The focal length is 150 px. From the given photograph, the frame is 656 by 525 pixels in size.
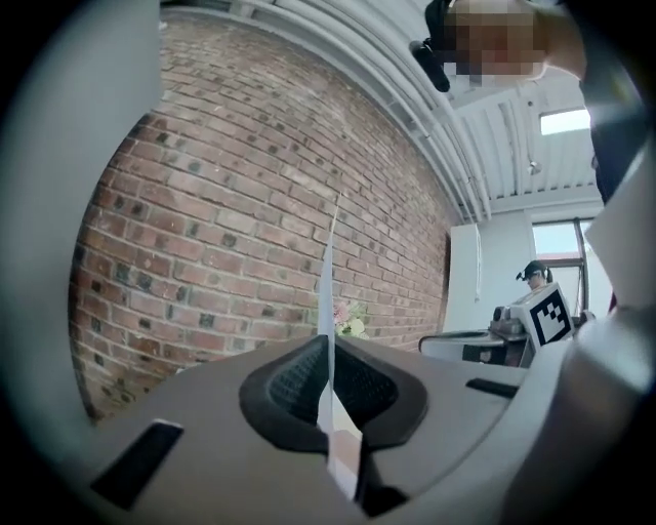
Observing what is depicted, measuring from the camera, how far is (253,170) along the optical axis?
0.449 meters

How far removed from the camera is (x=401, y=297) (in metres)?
0.893

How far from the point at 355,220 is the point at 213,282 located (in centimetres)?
59.7

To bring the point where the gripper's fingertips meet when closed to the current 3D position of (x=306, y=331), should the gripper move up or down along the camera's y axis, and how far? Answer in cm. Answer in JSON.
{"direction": "down", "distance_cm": 20.8}

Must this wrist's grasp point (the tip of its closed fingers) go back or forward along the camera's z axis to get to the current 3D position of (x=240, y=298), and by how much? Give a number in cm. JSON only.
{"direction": "forward", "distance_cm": 31.5}

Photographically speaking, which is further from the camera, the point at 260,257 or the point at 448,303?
the point at 448,303

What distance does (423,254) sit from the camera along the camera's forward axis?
1097mm

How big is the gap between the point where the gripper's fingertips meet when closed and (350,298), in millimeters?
568

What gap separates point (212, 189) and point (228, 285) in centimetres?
29.4

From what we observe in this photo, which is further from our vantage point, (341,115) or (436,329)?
(436,329)

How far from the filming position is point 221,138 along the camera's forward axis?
38.2cm

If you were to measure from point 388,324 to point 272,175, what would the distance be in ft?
3.012

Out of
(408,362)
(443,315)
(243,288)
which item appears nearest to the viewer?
(408,362)

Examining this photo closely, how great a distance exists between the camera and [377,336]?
0.761 meters

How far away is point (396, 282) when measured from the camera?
2.831ft

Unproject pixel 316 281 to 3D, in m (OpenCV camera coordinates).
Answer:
(-0.041, 0.079, 0.571)

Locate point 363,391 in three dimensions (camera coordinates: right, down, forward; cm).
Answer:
(1.9, 7.0, 6.7)

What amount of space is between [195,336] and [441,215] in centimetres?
205.8

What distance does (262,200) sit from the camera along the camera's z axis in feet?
1.533

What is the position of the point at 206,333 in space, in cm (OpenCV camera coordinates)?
(-35.0, 21.4, 36.1)

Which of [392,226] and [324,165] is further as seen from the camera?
[392,226]

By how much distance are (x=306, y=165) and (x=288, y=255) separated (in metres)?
0.368

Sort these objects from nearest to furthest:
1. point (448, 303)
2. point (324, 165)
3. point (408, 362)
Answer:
point (408, 362)
point (324, 165)
point (448, 303)

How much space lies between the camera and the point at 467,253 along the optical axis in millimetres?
1218

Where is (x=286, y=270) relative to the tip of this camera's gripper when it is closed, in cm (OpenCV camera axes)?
(-14.4, -2.0, 39.8)

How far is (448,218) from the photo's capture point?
5.241 ft

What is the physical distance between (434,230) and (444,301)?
78.4cm
